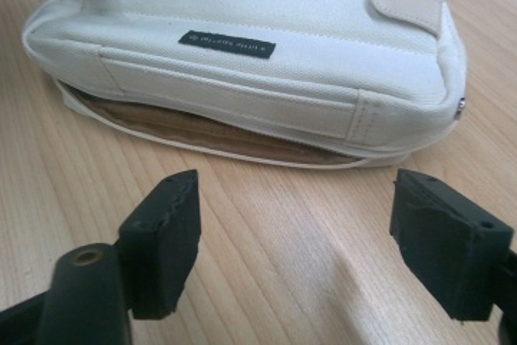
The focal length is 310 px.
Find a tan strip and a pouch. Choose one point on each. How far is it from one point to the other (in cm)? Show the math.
Tan strip: at (203, 132), depth ≈ 16.6 cm
Pouch: at (253, 79), depth ≈ 12.8 cm
Difference in the image plane ≈ 3.3 cm
Depth difference = 16.6 - 12.8 = 3.8 cm
Total distance = √(difference in the image plane² + depth difference²) = √(3.3² + 3.8²) = 5.0 cm
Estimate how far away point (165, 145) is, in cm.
17.1
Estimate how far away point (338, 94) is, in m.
0.12
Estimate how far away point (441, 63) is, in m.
0.14
